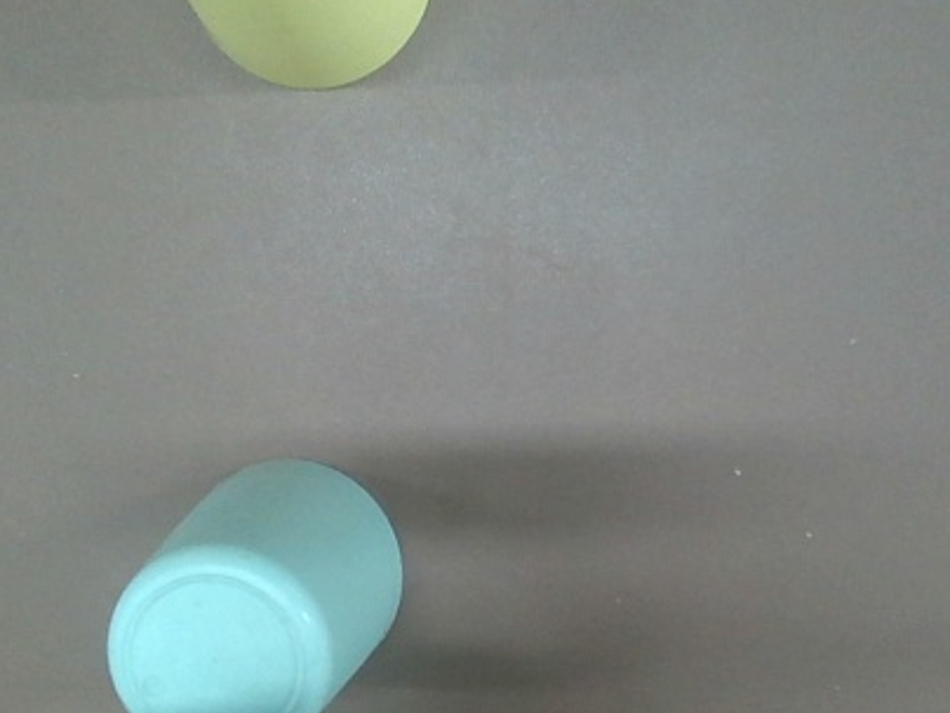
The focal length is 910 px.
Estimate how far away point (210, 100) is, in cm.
28.1
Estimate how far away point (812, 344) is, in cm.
29.0
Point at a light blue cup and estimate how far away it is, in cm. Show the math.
Position in the image: (271, 594)
Opposite edges: (170, 535), (341, 686)
Size in pixels = √((341 - 170)² + (686 - 535)²) = 228 px
Actual size ≈ 5.8 cm
Distance = focal length × actual size / size in pixels = 910 × 5.8 / 228 = 23.1 cm
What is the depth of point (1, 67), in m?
0.280
